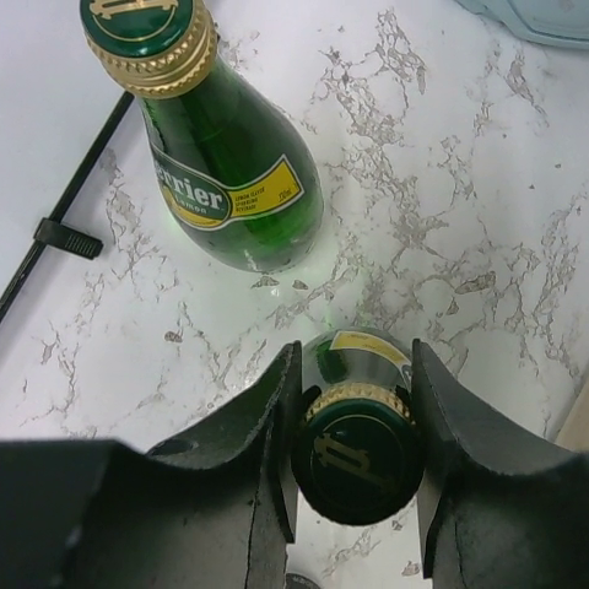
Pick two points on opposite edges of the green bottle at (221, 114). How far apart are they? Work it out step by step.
Physical size: about 4.1 cm
Edges: (151, 149), (262, 95)
Size in the image = sqrt((262 - 151)^2 + (149 - 95)^2) = 123 px
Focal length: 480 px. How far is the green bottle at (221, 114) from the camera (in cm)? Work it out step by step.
Distance from the camera = focal length * physical size / size in the image = 480 * 4.1 / 123 = 16.0 cm
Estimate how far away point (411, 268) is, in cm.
29.0
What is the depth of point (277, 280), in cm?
28.6
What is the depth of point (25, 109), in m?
0.240
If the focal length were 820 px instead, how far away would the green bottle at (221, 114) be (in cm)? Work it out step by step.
Distance from the camera = focal length * physical size / size in the image = 820 * 4.1 / 123 = 27.3 cm
